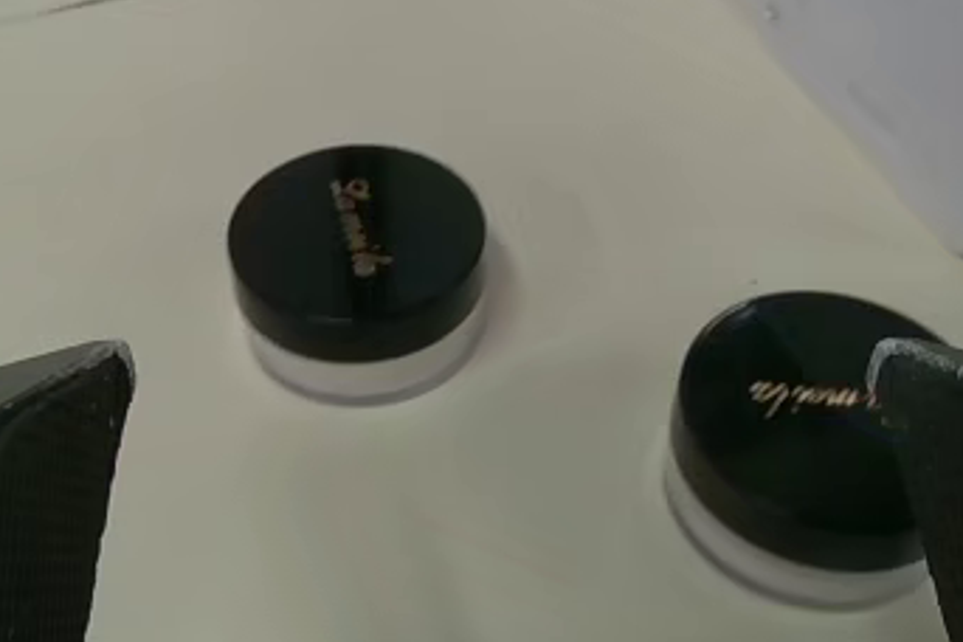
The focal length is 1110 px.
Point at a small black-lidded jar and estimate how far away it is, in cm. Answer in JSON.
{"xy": [781, 466], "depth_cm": 17.7}
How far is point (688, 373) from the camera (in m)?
0.193
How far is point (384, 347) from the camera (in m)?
0.215
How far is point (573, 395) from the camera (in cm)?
21.8
